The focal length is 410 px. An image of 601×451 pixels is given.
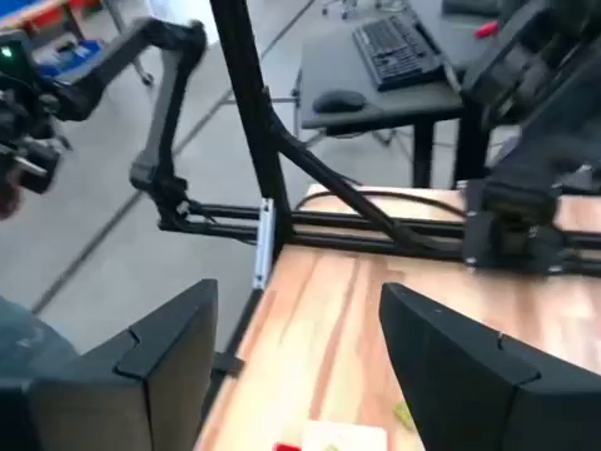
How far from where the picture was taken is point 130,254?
84.34 inches

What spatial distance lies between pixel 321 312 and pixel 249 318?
113 mm

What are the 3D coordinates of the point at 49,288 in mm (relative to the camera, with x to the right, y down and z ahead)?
(-1335, 337, 2035)

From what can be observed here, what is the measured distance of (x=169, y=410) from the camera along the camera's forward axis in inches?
2.58

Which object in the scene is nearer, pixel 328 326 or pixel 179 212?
pixel 328 326

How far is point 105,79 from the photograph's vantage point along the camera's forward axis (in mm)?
577

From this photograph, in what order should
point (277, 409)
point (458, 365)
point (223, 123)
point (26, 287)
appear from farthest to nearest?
point (223, 123)
point (26, 287)
point (277, 409)
point (458, 365)

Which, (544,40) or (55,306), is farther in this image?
(55,306)

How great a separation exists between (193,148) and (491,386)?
3.009m

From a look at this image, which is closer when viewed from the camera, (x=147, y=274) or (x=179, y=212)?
(x=179, y=212)

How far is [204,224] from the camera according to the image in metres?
0.813

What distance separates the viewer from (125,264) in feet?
6.854

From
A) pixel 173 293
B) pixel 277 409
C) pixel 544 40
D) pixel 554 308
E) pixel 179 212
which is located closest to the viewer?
pixel 544 40

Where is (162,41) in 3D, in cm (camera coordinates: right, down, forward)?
(-23.1, -30.6, 65.6)

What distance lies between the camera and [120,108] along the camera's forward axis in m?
3.683

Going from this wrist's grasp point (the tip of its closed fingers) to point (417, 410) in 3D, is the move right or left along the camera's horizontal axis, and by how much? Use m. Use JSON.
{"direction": "right", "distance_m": 0.024}

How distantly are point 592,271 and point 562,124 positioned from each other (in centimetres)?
45.0

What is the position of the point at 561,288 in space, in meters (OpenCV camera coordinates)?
(0.363, 0.089, 0.602)

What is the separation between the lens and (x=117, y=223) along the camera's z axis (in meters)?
2.378

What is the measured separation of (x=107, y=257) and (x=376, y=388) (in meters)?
2.002

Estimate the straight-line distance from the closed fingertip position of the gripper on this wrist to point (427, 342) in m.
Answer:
0.036

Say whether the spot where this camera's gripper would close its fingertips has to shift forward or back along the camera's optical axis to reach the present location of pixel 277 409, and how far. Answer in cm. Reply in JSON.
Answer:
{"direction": "forward", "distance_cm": 41.7}

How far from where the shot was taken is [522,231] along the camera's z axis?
1.992 feet

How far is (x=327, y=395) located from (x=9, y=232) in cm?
277.2

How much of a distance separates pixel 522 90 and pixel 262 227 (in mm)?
480

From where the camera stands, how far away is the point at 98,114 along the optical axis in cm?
367.6

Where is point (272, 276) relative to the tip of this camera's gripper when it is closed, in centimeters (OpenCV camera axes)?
(-5.0, 6.8, 59.0)
